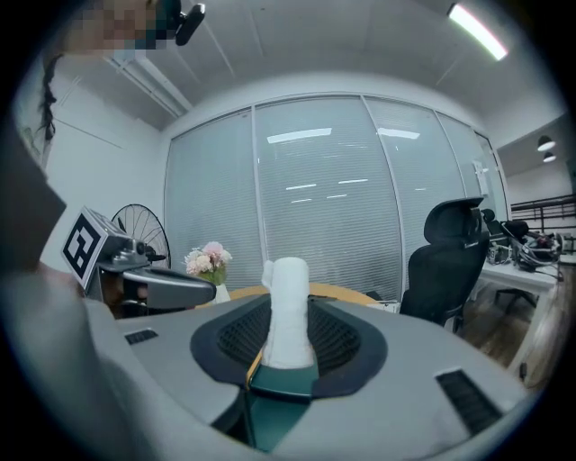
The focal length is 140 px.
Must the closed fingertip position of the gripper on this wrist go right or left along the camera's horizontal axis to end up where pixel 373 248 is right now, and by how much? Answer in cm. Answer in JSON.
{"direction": "right", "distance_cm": 66.8}

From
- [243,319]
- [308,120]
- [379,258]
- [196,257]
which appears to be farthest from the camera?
[308,120]

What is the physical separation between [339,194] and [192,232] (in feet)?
4.46

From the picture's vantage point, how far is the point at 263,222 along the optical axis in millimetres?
1059

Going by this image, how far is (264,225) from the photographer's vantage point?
1.06 metres

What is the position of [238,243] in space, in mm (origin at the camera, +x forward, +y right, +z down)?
(1077, -419, 126)

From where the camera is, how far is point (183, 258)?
1149 mm

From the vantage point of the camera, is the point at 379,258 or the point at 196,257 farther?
the point at 379,258

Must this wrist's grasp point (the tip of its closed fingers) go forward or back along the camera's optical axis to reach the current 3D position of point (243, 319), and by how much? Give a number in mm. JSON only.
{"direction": "back", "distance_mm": 37}

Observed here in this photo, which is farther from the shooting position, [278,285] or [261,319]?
[278,285]

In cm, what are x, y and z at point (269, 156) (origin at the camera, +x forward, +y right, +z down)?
(107.4, -16.5, -61.5)

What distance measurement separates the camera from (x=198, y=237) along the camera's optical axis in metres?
1.13

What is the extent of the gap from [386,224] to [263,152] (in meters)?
1.19

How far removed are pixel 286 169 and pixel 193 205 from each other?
0.93 meters

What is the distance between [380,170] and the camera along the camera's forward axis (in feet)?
3.19

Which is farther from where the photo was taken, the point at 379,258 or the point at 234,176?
the point at 234,176

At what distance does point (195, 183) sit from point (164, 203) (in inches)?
19.79

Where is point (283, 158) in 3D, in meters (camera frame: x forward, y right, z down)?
(1.061, -0.049, -0.579)

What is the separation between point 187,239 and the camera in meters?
1.14

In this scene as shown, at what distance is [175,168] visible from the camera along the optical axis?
3.899 ft

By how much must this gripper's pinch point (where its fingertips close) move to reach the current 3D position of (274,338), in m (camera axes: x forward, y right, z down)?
(-0.015, -0.005, 0.037)

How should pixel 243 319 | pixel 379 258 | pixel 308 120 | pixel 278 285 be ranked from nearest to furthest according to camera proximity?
pixel 243 319 → pixel 278 285 → pixel 379 258 → pixel 308 120

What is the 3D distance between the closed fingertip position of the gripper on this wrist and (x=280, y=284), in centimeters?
0.6

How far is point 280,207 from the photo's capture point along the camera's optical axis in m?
1.05

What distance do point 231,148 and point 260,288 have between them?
49.18 inches

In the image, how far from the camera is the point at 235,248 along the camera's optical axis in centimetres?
107.8

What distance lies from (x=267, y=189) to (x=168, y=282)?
102.7 cm
